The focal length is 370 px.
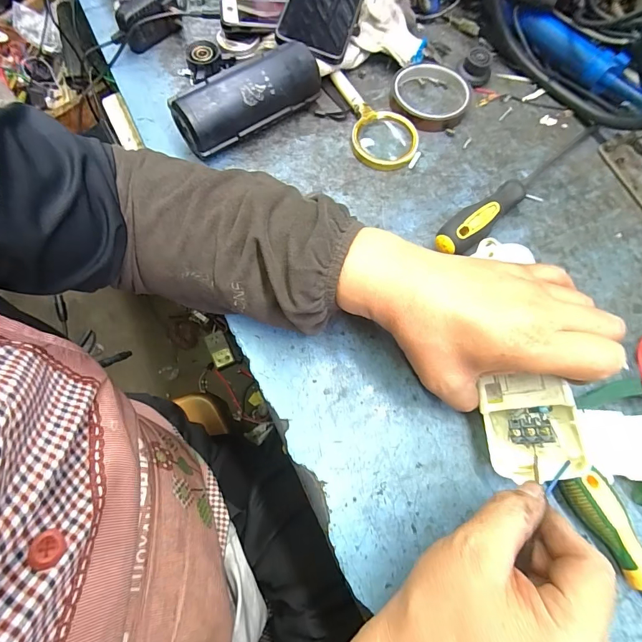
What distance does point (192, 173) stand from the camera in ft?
0.880

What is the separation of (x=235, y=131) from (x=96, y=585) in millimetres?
374

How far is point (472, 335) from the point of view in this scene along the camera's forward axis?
0.222 meters

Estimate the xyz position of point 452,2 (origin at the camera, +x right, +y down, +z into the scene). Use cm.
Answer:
(17.1, -41.2, 47.6)

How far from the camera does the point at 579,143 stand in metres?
0.405

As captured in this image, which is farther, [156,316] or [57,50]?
[156,316]

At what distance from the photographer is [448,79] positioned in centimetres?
43.3

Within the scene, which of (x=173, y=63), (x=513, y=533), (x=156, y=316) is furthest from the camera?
(x=156, y=316)

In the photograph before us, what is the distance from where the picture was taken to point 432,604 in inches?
7.66

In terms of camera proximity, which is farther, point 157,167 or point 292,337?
point 292,337

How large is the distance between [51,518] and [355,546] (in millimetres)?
185

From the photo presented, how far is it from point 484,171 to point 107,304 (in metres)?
1.156

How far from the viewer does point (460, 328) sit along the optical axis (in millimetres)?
224

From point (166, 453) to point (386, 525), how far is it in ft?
0.687

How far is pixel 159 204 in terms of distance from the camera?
0.847ft

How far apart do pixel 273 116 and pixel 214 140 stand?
0.228ft

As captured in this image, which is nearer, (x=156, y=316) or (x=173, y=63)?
(x=173, y=63)

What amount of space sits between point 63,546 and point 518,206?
0.439m

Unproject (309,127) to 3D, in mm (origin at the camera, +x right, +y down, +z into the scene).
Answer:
(-13, -213, 405)

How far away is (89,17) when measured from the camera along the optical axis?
1.530 ft

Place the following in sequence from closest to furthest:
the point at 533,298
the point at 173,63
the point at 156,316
1. the point at 533,298
2. the point at 173,63
3. the point at 156,316

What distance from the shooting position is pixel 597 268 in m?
0.351

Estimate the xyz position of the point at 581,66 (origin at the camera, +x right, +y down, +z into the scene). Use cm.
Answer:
(28.6, -27.9, 40.3)
